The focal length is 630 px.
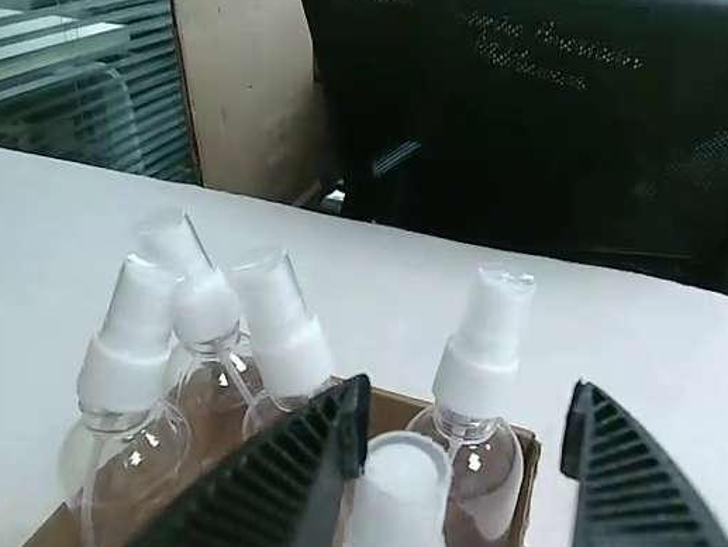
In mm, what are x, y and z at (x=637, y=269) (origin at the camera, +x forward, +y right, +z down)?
(630, 278, -4)

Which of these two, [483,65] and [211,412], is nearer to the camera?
[211,412]

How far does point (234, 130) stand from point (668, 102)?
91.5cm

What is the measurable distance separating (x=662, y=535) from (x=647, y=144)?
0.503 meters

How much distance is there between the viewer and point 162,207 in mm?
542

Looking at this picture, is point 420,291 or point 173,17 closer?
point 420,291

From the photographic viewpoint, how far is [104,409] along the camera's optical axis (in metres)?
0.188

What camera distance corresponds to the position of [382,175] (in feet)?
2.264

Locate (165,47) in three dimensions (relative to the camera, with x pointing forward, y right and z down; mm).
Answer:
(1201, -357, -409)

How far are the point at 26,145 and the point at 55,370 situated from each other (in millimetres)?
760

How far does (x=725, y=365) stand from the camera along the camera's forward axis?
36.9cm

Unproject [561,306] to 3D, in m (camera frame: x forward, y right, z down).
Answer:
(0.422, 0.134, 0.022)

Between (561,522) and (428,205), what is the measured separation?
1.453ft

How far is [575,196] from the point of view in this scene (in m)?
0.588

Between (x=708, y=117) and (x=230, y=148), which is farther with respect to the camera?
(x=230, y=148)

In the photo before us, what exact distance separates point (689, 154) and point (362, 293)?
12.03 inches

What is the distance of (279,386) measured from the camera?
0.621 ft

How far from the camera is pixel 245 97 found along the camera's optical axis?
4.136 ft

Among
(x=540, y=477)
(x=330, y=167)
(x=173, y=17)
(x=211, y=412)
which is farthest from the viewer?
(x=330, y=167)

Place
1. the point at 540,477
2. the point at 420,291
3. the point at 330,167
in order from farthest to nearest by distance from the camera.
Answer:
the point at 330,167, the point at 420,291, the point at 540,477

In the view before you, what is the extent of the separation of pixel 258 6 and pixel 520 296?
119.7 cm

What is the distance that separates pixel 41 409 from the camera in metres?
0.349

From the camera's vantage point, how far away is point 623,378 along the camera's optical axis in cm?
36.1
